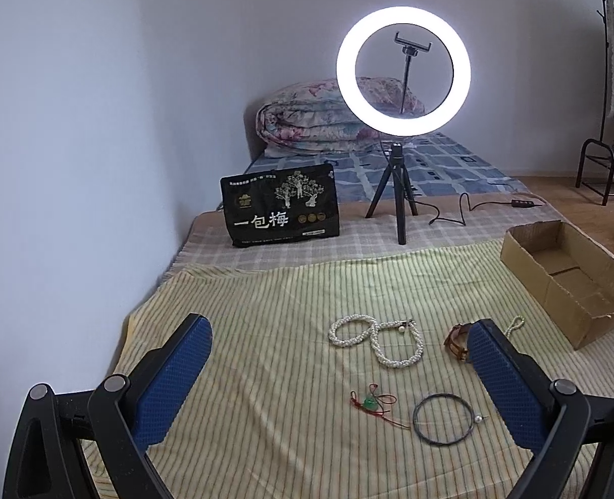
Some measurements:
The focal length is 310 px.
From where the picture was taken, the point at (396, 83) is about 114.9 cm away.
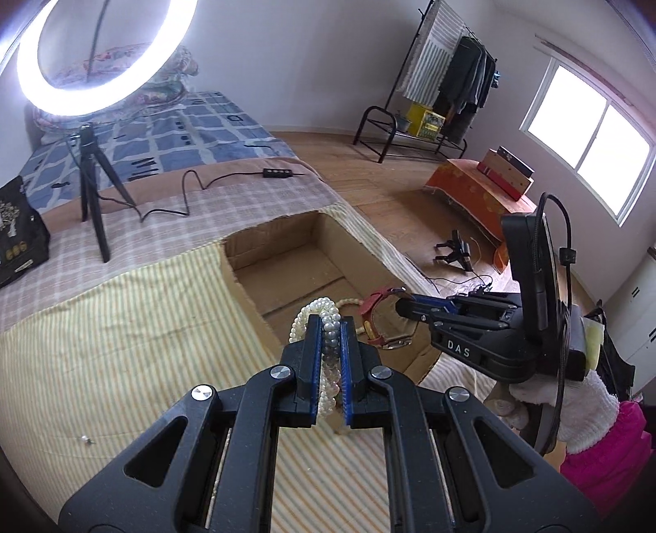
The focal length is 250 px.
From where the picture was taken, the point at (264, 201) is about 45.7 cm away.
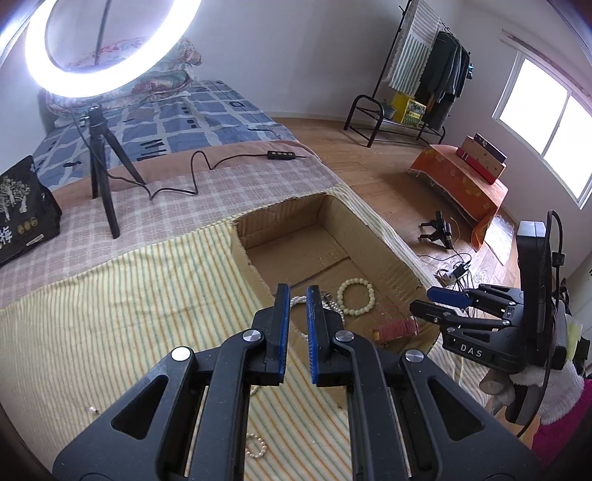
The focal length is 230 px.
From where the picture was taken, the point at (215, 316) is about 23.7 cm away.
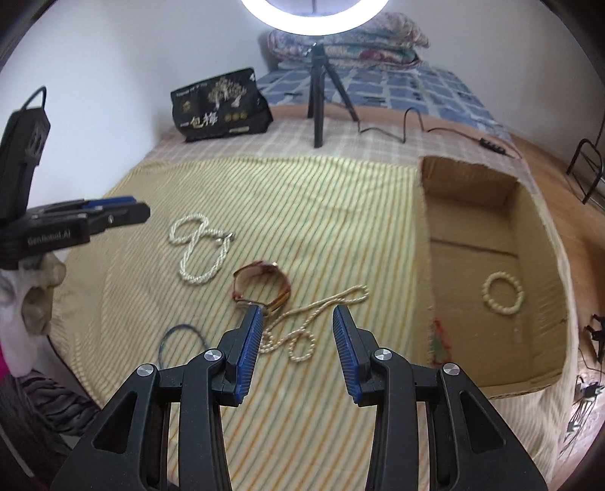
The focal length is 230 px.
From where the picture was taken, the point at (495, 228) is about 22.4 cm away.
